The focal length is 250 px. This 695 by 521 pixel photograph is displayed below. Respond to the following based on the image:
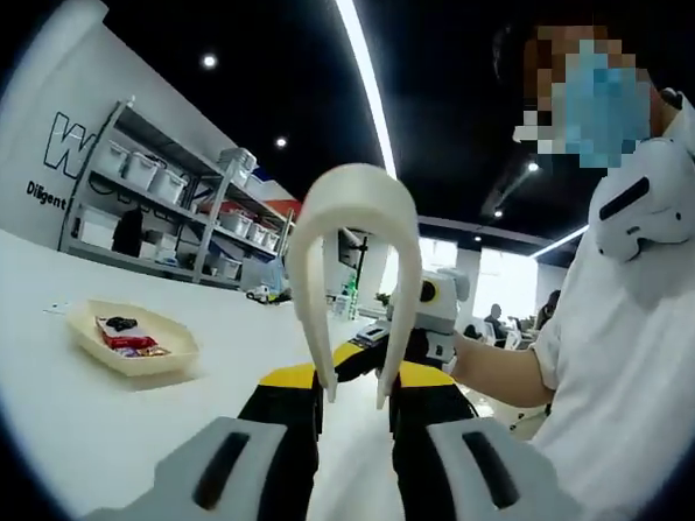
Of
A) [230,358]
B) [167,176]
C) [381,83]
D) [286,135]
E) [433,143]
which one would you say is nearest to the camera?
[230,358]

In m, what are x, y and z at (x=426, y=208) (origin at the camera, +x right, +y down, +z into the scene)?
(1.617, -1.078, 4.817)

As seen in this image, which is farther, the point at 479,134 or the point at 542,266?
the point at 542,266

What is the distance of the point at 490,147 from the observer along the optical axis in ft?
8.212

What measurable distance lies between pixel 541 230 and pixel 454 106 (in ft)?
12.130

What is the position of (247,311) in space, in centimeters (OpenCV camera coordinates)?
(-36.2, 18.7, 83.0)

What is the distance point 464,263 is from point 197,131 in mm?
5929

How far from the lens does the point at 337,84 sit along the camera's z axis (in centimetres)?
208.7

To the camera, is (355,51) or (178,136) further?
(178,136)

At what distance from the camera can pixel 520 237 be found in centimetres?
440.5

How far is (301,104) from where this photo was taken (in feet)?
8.086

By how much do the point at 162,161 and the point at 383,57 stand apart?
96.46 inches

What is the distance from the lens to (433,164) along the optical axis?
3.300m

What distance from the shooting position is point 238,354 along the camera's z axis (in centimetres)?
37.5

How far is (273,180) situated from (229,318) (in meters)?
3.932

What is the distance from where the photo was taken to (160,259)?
1863mm

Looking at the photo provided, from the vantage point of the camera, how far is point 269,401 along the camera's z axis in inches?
2.94

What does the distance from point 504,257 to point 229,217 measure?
5977 millimetres

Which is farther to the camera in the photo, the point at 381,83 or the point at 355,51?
the point at 381,83

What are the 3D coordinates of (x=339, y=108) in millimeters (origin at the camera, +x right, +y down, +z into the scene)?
(-101, -1762, 2484)

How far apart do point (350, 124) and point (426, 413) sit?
3.199 meters

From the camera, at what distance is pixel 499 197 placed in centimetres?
348.4

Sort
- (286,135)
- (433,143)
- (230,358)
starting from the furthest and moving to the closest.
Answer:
(286,135), (433,143), (230,358)
